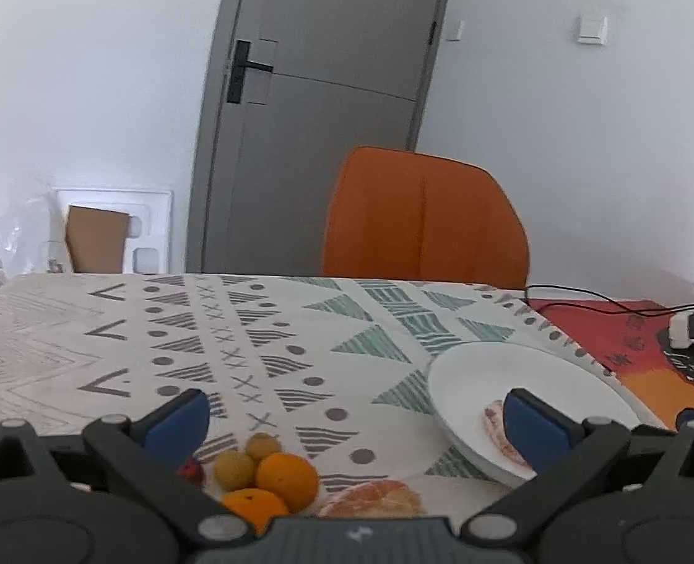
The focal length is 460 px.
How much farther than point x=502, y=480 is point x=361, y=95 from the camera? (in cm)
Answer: 143 centimetres
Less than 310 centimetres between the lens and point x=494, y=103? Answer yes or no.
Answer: Yes
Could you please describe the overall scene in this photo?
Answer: A table covered with a patterned cloth holds some fruit and a white plate, with dark gripper parts in the foreground. Behind the table are a chair, a grey door and pale walls. Some packaging material is visible on the left.
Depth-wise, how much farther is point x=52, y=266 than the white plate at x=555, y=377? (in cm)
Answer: 91 centimetres
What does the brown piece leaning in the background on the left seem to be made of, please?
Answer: It seems to be made of cardboard.
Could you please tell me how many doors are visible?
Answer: One door.
